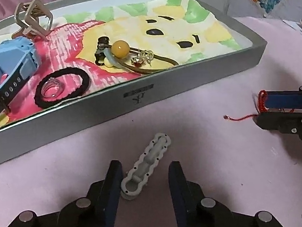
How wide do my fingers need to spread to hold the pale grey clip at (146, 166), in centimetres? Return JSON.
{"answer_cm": 1.3}

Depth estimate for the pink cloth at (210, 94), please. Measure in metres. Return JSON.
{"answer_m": 0.176}

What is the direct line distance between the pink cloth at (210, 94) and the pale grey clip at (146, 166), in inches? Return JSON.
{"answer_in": 3.8}

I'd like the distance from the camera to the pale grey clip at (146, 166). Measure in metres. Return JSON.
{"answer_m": 0.125}

